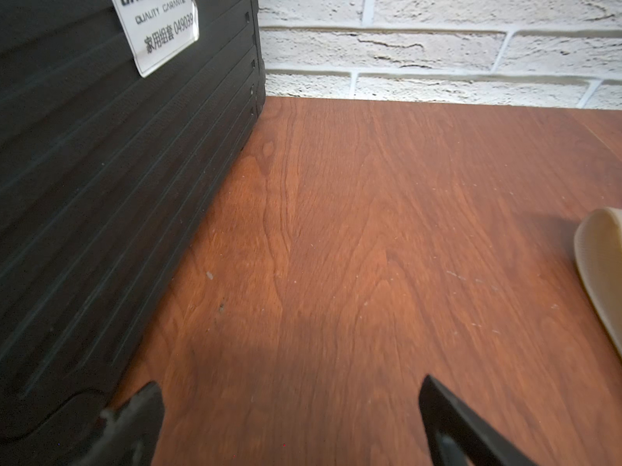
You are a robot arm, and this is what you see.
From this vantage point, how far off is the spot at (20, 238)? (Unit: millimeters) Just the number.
78
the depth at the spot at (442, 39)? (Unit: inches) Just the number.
13.8
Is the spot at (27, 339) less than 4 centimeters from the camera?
no
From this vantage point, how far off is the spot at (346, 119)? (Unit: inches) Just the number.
13.1
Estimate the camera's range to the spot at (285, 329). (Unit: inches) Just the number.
6.5
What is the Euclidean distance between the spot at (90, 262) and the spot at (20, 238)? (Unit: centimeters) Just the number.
2.8
